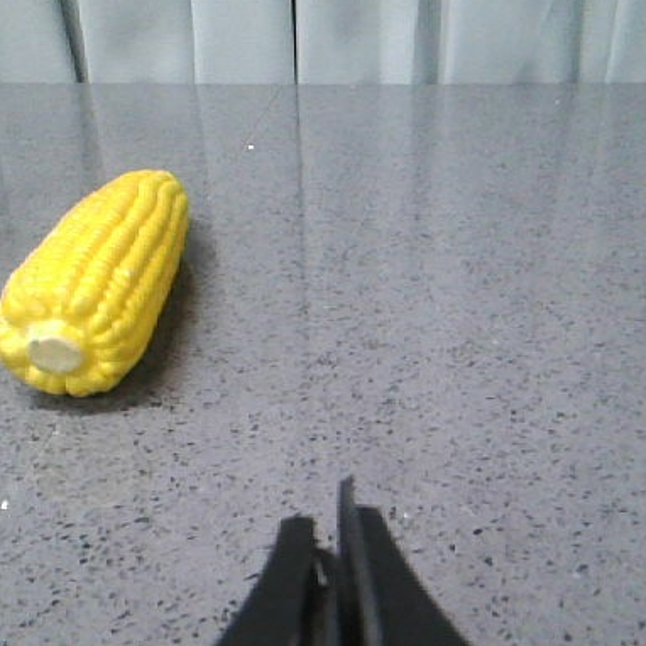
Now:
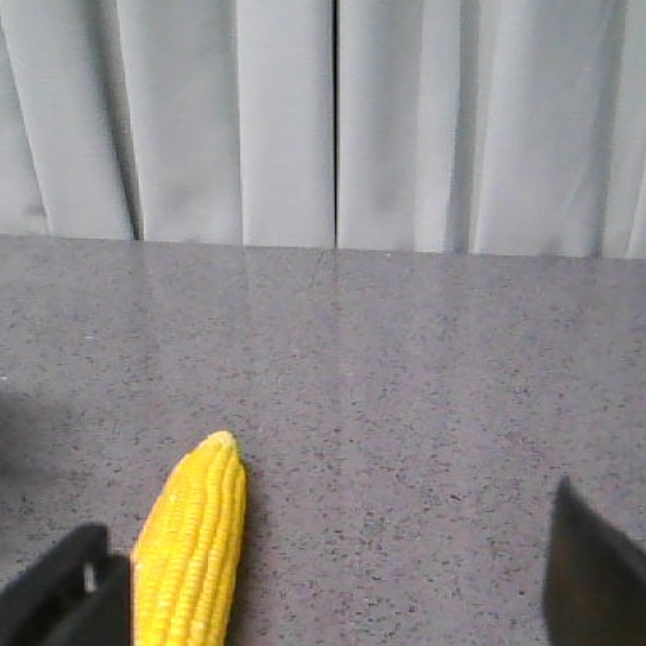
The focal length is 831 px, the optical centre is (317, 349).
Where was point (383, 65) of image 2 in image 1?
out of view
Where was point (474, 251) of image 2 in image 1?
[444, 81]
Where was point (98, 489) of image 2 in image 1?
[23, 240]
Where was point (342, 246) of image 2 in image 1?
[303, 81]
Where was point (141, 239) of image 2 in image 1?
[85, 81]
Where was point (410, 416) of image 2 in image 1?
[376, 186]
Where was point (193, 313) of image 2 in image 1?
[139, 126]
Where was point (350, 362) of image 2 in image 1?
[311, 154]
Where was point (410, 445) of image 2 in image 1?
[376, 204]
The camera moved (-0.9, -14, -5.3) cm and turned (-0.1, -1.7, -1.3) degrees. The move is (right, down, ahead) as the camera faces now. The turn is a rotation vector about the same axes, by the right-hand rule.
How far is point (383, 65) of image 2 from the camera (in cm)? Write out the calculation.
Same point in image 1: out of view, so can't triangulate
Estimated depth ≈ 70.3 cm
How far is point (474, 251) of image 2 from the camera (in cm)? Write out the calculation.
Same point in image 1: (444, 81)
Lens distortion: small
With the camera's turn undone = (444, 81) rotated by (0.1, 1.7, 1.3) degrees = (476, 81)
Disparity in y = 81 - 251 = -170 px
Pixels from centre = 81 - 349 = -268 px
Depth = (focal length × move down - pixels from centre × move ahead) / disparity = (831 × (-14) - (-268) × (-5.3)) / (-170) = (-11634 - 1420.4) / (-170) = -13054.4 / (-170) = 76.8 cm
